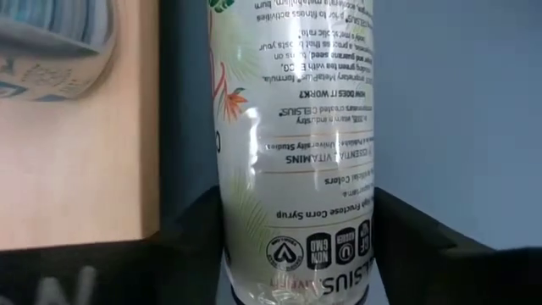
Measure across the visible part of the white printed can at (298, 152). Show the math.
True span ≈ 4.8 cm
Opposite edges: (218, 152), (373, 152)
Apparent span = 373 - 218 = 155 px
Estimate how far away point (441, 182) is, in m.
0.123
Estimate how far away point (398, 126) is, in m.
0.121
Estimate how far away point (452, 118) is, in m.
0.119
